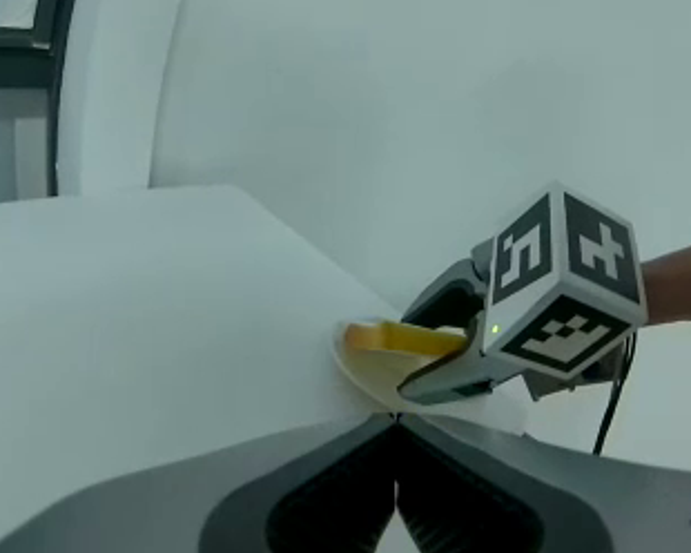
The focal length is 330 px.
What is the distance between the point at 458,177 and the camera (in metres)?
1.024

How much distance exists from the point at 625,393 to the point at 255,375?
1134 mm

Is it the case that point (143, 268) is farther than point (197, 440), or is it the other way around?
point (143, 268)

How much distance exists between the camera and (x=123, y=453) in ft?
0.664

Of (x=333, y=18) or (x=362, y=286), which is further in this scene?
(x=333, y=18)

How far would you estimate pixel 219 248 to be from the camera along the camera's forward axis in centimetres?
44.3

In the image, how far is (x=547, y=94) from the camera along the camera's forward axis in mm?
783

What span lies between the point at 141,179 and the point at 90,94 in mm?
153

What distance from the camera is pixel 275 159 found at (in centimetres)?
68.7

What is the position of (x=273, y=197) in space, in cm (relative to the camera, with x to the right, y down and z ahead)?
(-16.6, -17.7, 74.6)

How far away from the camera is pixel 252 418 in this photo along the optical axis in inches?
10.37

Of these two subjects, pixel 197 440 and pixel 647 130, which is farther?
pixel 647 130

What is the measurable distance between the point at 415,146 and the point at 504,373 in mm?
943

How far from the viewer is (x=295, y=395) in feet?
0.969

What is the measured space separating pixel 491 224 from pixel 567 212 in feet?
3.102

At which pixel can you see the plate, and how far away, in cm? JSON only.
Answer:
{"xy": [368, 377], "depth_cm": 32.0}

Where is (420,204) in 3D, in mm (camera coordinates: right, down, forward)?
(261, -254, 1138)

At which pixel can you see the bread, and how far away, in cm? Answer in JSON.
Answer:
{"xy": [397, 335], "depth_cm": 26.2}

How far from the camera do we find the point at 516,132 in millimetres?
871
